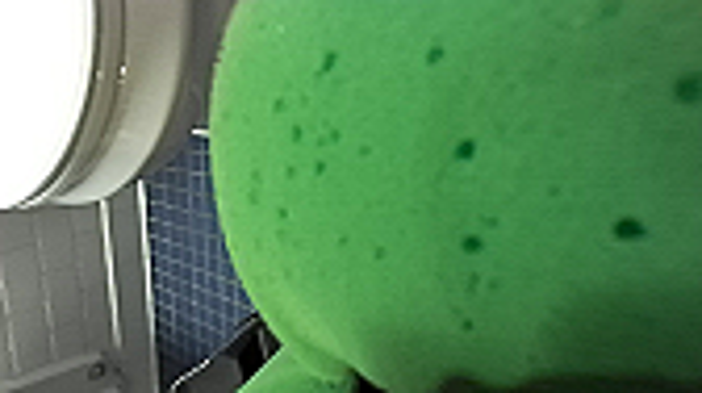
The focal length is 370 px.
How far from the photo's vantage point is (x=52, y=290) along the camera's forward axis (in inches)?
35.18

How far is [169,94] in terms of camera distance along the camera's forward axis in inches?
11.88

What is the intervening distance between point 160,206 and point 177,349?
0.437 m

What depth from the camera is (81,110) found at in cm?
26.8

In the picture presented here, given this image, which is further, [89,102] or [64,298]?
[64,298]

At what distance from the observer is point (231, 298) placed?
92.1 centimetres

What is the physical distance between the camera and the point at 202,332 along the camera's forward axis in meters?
1.013

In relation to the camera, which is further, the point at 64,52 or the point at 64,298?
the point at 64,298

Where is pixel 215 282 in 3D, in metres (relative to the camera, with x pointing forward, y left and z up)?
(0.945, 0.326, -0.214)

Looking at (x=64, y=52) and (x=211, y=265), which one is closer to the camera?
(x=64, y=52)

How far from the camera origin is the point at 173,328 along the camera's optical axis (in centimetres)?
108.8

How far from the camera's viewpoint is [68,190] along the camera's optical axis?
1.241ft

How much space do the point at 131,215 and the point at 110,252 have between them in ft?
0.374

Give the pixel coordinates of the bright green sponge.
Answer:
(470,190)

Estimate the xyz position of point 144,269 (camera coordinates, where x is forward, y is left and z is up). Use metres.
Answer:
(1.086, 0.588, -0.209)

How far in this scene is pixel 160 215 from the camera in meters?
1.019

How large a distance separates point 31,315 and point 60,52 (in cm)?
90.1

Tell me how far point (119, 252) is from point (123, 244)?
0.082ft
